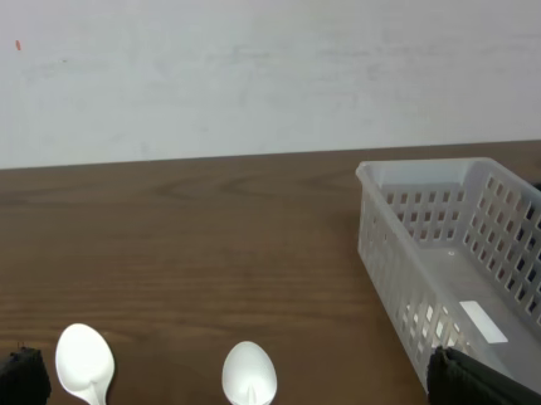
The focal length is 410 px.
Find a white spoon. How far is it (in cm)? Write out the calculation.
Location: (249, 375)
Edge pixels: (227, 396), (273, 396)
Apparent size = 273 - 227 = 46 px
Real size ≈ 3.1 cm
Distance from the camera = focal length * real size / apparent size = 410 * 3.1 / 46 = 27.6 cm
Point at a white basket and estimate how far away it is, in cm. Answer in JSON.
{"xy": [471, 240], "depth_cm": 38.7}
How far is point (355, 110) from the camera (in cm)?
58.6
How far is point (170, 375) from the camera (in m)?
0.288
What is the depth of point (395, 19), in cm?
52.4
